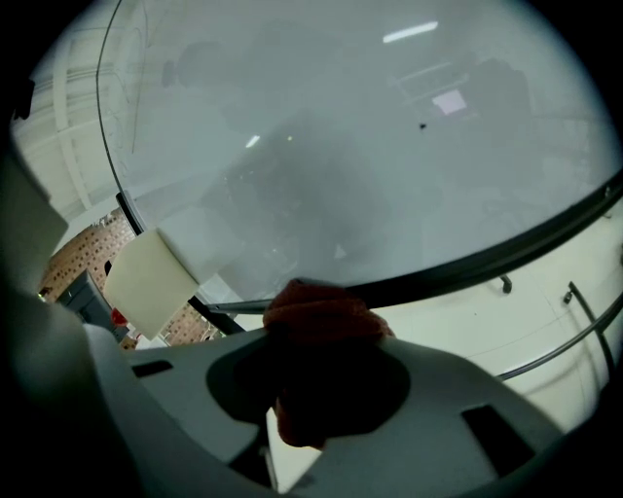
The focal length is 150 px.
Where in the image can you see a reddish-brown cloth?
(320,306)

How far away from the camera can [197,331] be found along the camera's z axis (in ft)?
5.21
